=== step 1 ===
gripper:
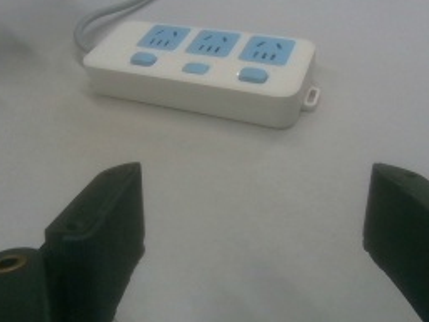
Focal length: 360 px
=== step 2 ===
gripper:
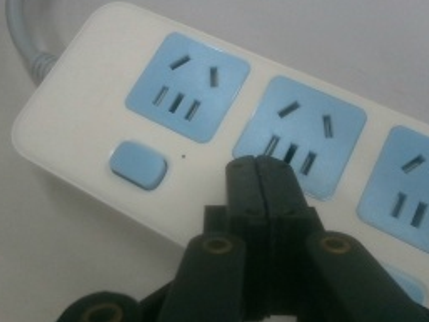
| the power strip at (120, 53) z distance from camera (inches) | 5.2 |
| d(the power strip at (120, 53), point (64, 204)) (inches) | 2.5 |
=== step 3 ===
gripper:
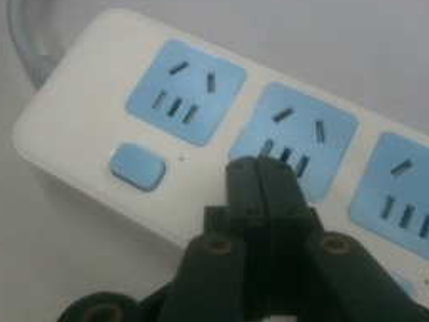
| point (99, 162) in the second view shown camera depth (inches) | 4.8 |
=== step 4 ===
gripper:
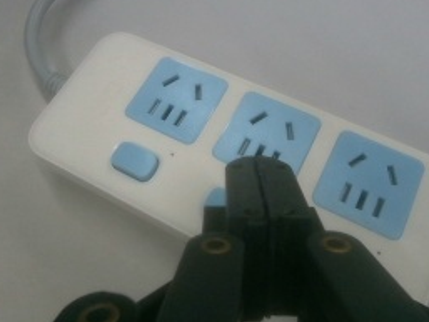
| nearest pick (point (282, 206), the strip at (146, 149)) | point (282, 206) |
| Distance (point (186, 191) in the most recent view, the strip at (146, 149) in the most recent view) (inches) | 0.9 |
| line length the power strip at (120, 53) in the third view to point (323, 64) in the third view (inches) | 3.5 |
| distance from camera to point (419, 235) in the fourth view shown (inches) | 5.0 |
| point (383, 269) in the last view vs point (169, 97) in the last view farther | point (169, 97) in the last view |
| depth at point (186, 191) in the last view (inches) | 5.5 |
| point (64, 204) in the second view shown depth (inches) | 5.8 |
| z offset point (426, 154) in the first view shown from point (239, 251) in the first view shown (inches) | 1.2 |
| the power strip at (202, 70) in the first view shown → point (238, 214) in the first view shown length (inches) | 4.1 |
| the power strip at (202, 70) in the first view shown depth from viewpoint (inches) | 9.9 |
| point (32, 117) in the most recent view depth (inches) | 7.5 |
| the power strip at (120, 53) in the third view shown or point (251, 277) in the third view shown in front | point (251, 277) in the third view shown |
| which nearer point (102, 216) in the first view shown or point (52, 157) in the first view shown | point (102, 216) in the first view shown |
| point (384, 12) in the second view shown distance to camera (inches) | 6.4 |
